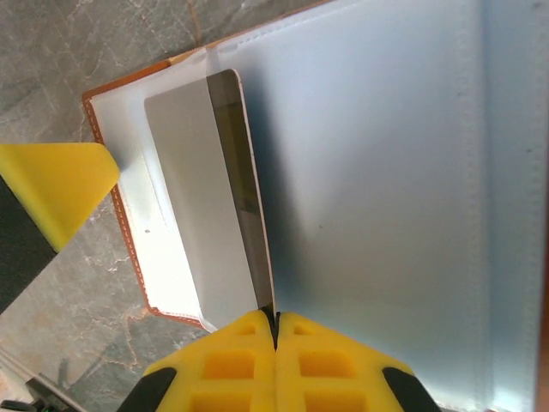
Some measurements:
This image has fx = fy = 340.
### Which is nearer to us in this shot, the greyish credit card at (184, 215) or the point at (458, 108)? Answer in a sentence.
Comparing how far the greyish credit card at (184, 215) and the point at (458, 108) are from the camera, the nearer is the point at (458, 108).

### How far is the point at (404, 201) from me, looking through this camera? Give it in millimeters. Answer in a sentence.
The camera sees the point at (404, 201) at a depth of 75 millimeters.

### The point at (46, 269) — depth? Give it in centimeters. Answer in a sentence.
The distance from the camera to the point at (46, 269) is 25.4 centimeters.

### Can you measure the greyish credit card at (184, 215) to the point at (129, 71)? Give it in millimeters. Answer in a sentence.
The point at (129, 71) lies at a distance from the greyish credit card at (184, 215) of about 55 millimeters.

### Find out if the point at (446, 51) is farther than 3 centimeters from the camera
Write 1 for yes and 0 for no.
1

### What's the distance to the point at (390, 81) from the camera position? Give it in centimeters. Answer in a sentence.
In camera coordinates, the point at (390, 81) has a depth of 6.8 centimeters.

